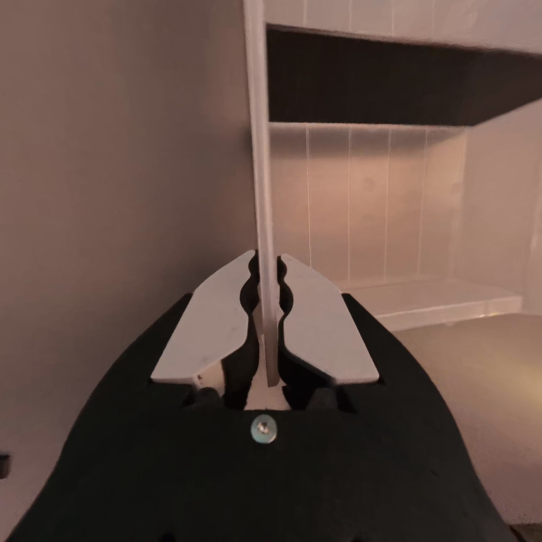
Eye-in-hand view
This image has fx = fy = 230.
3D distance between the point at (504, 1) and the point at (508, 281) (cm): 23.4
the point at (504, 1) depth (from camera) (cm): 18.0
the point at (508, 281) observed depth (cm): 22.7
the point at (130, 99) camera depth (cm): 14.8
the point at (466, 65) observed depth (cm): 12.3
